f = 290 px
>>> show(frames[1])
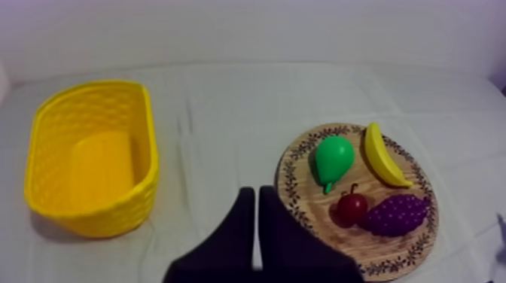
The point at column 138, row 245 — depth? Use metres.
The depth of the point at column 138, row 245 is 0.384m.
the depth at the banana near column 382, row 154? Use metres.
The banana near column 382, row 154 appears at a camera distance of 0.518m.
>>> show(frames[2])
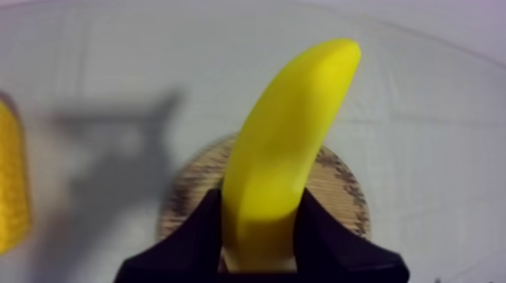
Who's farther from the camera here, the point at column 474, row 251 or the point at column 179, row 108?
Seen from the camera, of the point at column 474, row 251 and the point at column 179, row 108 the further one is the point at column 474, row 251.
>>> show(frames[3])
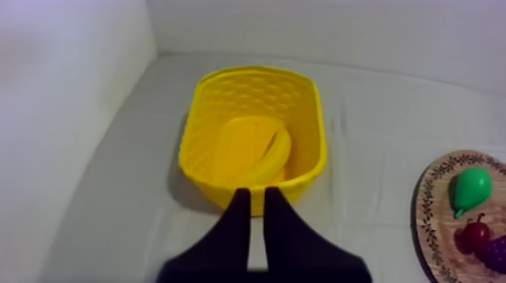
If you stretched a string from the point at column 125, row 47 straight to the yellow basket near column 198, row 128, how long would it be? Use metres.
The straight-line distance between the point at column 125, row 47 and the yellow basket near column 198, row 128 is 0.306m.
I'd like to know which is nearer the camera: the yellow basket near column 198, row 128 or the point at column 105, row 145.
Measured from the camera, the closer of the yellow basket near column 198, row 128 and the point at column 105, row 145 is the yellow basket near column 198, row 128.
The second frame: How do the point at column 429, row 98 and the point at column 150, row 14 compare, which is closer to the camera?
Comparing the point at column 429, row 98 and the point at column 150, row 14, the smaller distance from the camera belongs to the point at column 150, row 14.
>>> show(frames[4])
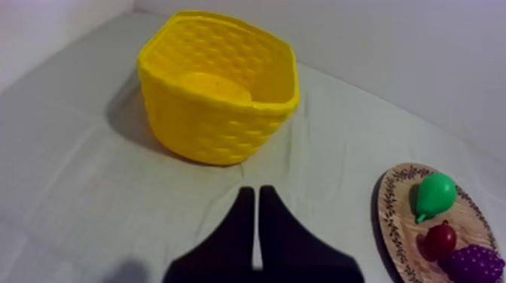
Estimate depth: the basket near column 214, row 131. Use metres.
Measured from the camera, the basket near column 214, row 131 is 0.314m away.
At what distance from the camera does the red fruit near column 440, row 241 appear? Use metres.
Seen from the camera, the red fruit near column 440, row 241 lies at a depth of 0.342m.
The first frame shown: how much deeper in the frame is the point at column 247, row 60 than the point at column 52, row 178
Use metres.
Along the optical axis, the point at column 247, row 60 is offset behind the point at column 52, row 178 by 0.330m.
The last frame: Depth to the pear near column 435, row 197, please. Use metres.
The estimated depth of the pear near column 435, row 197 from the camera is 0.391m.
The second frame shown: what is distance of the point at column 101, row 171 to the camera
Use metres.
The point at column 101, row 171 lies at roughly 0.360m from the camera.
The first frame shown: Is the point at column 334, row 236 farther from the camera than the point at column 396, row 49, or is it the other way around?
Comparing how far the point at column 334, row 236 and the point at column 396, row 49 are from the camera, the farther is the point at column 396, row 49.
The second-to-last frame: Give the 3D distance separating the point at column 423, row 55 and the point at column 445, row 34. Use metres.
The direct distance between the point at column 423, row 55 and the point at column 445, row 34 works out to 0.080m.
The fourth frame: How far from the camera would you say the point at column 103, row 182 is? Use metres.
The camera is separated from the point at column 103, row 182 by 0.305m.
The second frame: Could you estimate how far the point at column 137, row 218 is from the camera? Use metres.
The depth of the point at column 137, row 218 is 0.365m.
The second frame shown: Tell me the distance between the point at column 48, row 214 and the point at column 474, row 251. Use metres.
The real-world distance between the point at column 48, row 214 and the point at column 474, row 251 is approximately 0.856m.
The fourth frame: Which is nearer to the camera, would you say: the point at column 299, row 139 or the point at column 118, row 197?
The nearer to the camera, of the point at column 299, row 139 and the point at column 118, row 197, is the point at column 118, row 197.
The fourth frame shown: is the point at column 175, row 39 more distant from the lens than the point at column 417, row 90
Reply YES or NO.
NO
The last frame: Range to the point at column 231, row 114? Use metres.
The camera sees the point at column 231, row 114 at a depth of 0.296m.
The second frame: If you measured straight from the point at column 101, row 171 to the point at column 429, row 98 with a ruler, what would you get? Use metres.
Going straight from the point at column 101, row 171 to the point at column 429, row 98 covers 0.634m.
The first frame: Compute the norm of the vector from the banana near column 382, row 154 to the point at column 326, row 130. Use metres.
The estimated distance from the point at column 326, row 130 to the banana near column 382, row 154 is 0.125m.
